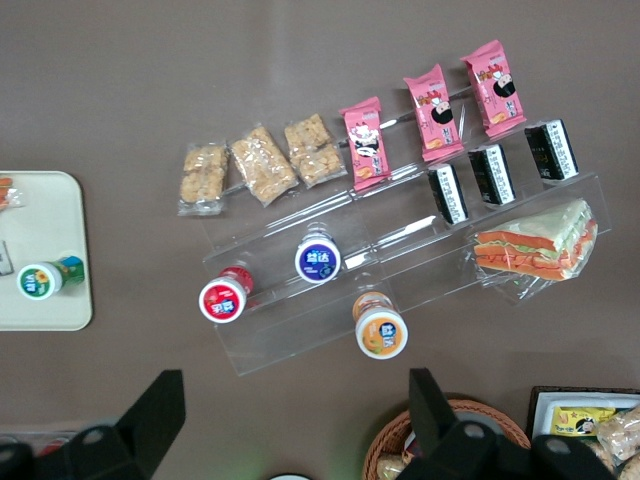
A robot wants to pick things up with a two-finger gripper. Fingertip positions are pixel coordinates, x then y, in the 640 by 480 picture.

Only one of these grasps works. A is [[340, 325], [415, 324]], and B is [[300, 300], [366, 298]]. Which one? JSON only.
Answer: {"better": "A", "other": "finger_hits_object"}

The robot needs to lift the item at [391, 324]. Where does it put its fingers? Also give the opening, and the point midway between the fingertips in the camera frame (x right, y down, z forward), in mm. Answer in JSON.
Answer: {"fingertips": [[347, 336], [409, 313]], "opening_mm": 75, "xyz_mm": [62, 97, 444]}

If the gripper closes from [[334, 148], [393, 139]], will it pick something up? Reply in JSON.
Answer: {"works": true}

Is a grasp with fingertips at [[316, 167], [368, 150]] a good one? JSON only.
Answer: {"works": false, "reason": "finger_hits_object"}

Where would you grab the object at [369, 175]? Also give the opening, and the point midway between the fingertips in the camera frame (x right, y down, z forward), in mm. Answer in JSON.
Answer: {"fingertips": [[342, 151], [386, 142]], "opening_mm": 67, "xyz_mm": [60, -140, 575]}

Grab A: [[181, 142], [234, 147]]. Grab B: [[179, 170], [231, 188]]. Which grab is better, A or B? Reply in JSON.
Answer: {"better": "B", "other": "slips"}

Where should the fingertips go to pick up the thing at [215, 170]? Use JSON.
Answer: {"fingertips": [[178, 177], [231, 180]]}

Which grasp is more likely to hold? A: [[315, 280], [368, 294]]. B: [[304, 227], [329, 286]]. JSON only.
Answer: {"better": "B", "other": "finger_hits_object"}

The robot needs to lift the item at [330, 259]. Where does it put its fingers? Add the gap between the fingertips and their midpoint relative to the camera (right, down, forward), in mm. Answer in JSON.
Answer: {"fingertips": [[289, 256], [347, 259]], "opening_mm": 75, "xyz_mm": [-8, 22, 495]}

